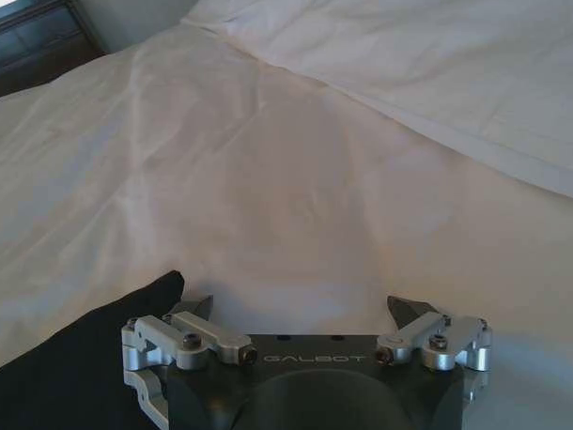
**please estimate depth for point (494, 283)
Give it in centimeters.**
It's roughly 17.2 cm from the lens.

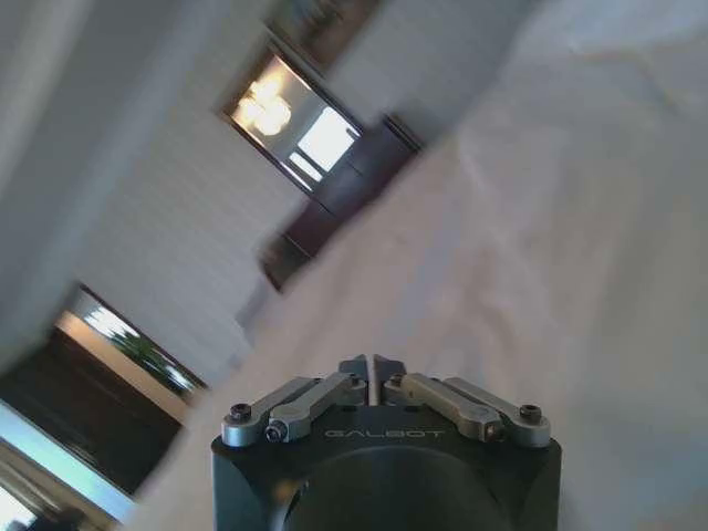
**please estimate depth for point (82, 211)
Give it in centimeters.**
It's roughly 381.1 cm from the lens.

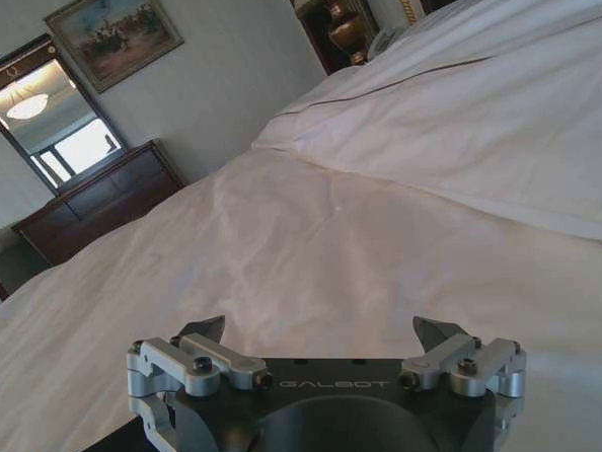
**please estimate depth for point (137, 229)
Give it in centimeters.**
It's roughly 121.0 cm from the lens.

